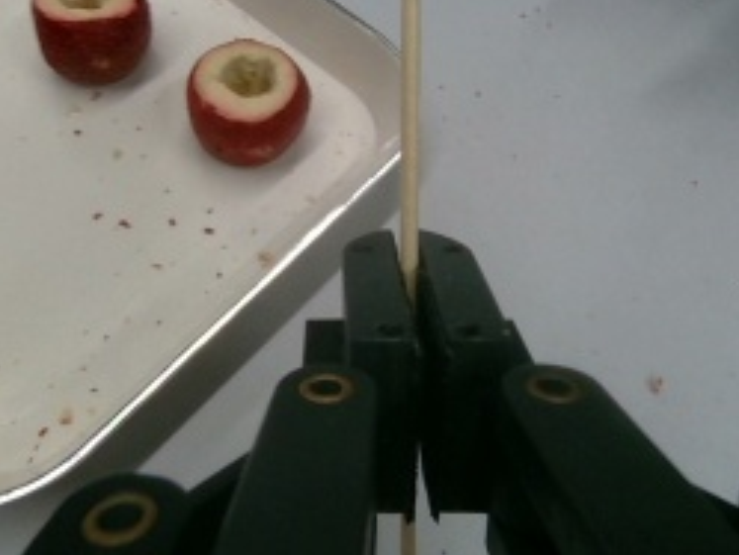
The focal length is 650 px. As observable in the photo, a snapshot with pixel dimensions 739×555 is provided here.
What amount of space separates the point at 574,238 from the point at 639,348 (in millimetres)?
32

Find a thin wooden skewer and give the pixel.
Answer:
(411, 72)

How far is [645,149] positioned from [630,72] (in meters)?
0.030

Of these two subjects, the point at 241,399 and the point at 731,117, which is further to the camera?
the point at 731,117

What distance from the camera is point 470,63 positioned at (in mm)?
198

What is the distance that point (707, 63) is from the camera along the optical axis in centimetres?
21.3

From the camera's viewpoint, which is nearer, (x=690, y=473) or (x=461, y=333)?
(x=461, y=333)

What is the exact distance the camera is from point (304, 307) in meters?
0.155

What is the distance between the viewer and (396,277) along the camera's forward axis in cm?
8.9

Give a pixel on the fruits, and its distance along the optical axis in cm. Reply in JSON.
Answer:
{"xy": [247, 102], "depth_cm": 15.1}

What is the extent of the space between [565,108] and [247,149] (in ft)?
0.327

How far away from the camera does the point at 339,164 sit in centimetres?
17.1

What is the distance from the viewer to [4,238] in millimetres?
146

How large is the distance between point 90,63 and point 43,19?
0.015m

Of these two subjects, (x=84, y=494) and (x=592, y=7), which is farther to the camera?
(x=592, y=7)

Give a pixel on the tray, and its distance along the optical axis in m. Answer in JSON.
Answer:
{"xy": [4, 295], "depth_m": 0.141}

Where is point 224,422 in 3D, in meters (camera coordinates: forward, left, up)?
(0.140, 0.032, -0.032)

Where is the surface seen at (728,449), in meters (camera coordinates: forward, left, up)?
(0.156, -0.084, -0.040)

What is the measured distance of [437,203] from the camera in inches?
6.83

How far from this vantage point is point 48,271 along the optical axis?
145mm
